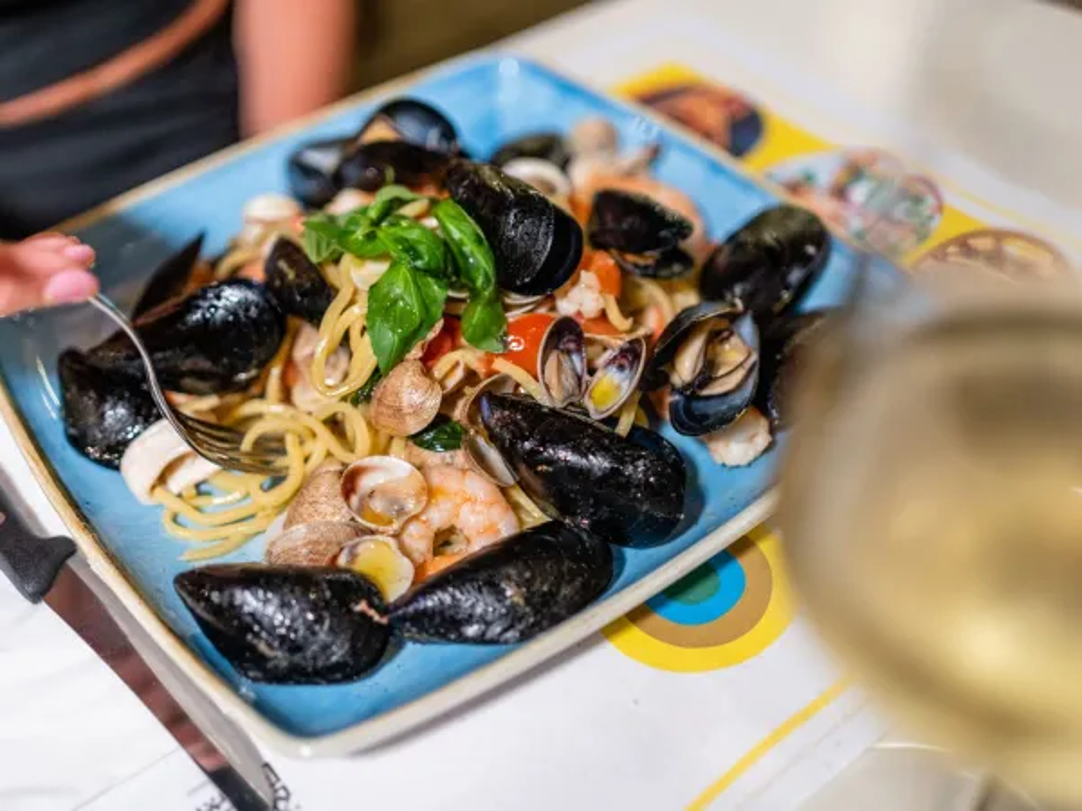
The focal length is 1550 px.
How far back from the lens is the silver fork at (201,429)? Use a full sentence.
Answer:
From where the picture was taken, the silver fork at (201,429) is about 45.7 cm away.
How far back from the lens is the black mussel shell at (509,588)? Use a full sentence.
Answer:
From where the picture was taken, the black mussel shell at (509,588) is about 40.0 cm away.
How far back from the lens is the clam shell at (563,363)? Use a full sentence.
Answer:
From where the picture was taken, the clam shell at (563,363) is about 45.4 cm away.
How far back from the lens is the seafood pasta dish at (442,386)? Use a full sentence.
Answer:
From where the picture was taken, the seafood pasta dish at (442,386) is about 45.4 cm away.
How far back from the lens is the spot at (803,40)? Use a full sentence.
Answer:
From where the picture was taken, the spot at (803,40) is about 65.4 cm away.
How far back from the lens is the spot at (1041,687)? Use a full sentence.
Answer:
From where the picture was taken, the spot at (1041,687) is about 32.8 cm away.
